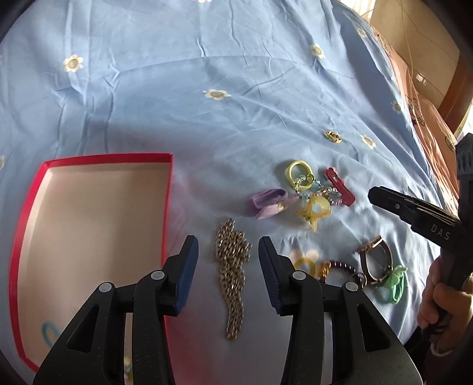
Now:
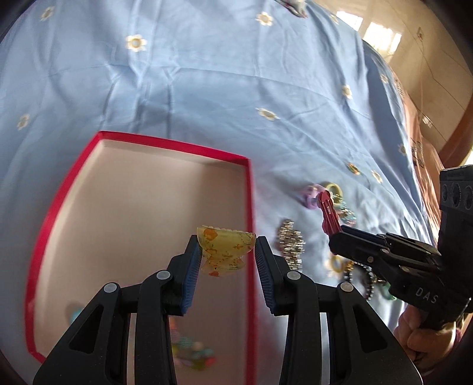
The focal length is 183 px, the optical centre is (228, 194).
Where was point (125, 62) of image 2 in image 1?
[67, 84]
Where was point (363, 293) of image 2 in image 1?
hidden
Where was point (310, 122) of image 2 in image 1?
[274, 91]
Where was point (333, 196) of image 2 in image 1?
[299, 177]
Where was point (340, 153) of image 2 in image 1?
[315, 120]
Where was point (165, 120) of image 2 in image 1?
[104, 131]
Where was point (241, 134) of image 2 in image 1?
[176, 125]
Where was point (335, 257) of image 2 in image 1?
[303, 260]
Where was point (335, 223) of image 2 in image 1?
moved
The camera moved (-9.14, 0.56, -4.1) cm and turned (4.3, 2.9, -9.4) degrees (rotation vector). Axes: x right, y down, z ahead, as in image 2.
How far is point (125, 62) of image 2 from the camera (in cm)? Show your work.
Match in image 1: (67, 84)
Lens distortion: too large to triangulate
Estimated depth ≈ 25.2 cm
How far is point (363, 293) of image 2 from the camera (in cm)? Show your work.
Match in image 1: hidden, so can't triangulate
Estimated depth ≈ 17.4 cm
